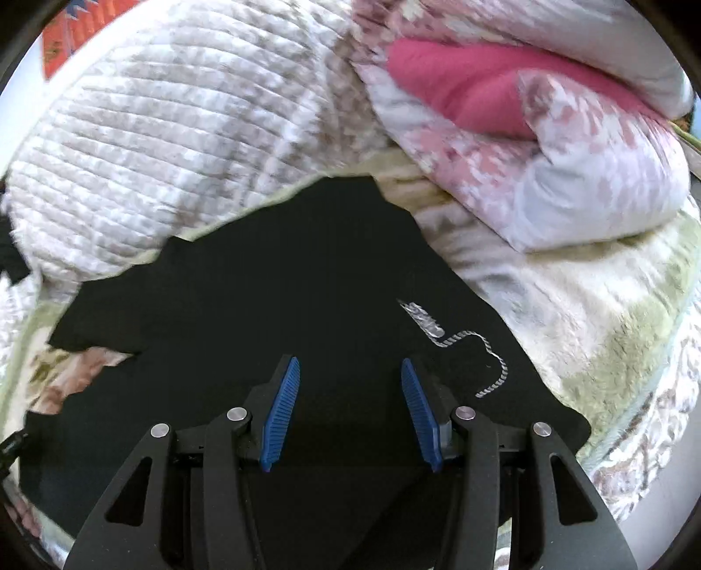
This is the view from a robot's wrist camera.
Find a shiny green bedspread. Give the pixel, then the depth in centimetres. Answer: Shiny green bedspread not visible.
Give me the range from the camera to the white striped drawstring. Answer: About 11.1 cm.
What depth does the camera see the surface at (x=143, y=255) at? Answer: About 37.2 cm.
